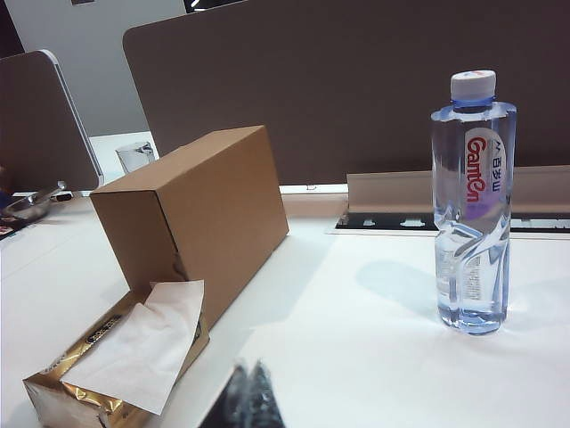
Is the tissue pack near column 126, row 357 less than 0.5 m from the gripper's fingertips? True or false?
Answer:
True
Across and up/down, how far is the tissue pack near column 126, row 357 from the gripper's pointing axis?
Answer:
0.137 m left, then 0.210 m down
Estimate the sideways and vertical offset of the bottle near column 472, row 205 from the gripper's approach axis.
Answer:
0.151 m right, then 0.085 m down
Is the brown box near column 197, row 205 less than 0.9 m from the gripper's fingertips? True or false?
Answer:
True
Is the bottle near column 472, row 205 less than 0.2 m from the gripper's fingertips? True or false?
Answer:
False
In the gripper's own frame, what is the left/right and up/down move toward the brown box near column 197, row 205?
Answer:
0.096 m left, then 0.136 m down
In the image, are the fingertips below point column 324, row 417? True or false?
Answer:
False
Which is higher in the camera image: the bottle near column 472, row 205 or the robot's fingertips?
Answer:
The bottle near column 472, row 205
